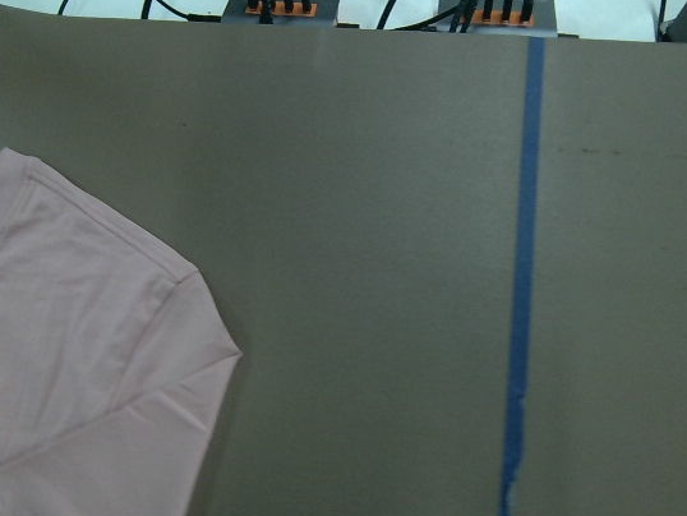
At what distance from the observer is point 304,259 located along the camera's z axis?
1.143 ft

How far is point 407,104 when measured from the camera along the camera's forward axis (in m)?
0.374

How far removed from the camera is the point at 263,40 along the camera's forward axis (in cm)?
39.6

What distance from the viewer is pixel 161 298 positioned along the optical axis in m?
0.346

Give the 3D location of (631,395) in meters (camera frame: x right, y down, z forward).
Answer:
(0.153, 0.073, 0.313)

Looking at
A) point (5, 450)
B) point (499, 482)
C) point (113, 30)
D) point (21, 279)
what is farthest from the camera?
point (113, 30)

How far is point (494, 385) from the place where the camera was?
319 mm

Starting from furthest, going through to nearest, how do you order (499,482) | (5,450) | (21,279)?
1. (21,279)
2. (5,450)
3. (499,482)

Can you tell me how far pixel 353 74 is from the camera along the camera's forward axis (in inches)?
15.10

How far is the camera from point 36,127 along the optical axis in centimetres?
38.8

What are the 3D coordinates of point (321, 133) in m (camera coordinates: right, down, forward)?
(-0.014, -0.078, 0.372)

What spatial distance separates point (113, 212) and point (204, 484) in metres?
0.173

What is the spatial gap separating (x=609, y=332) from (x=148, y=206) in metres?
0.279

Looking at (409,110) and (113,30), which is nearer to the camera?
(409,110)

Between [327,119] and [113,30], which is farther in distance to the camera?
[113,30]

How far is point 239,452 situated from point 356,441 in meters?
0.064

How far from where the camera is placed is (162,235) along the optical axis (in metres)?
0.360

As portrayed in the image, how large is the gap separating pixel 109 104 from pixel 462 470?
315 millimetres

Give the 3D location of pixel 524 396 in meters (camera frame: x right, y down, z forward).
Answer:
(0.097, 0.074, 0.317)

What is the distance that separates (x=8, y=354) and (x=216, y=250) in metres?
0.135

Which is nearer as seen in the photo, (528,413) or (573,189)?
(528,413)

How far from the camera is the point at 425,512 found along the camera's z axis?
30.2 cm

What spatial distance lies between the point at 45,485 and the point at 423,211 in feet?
0.859
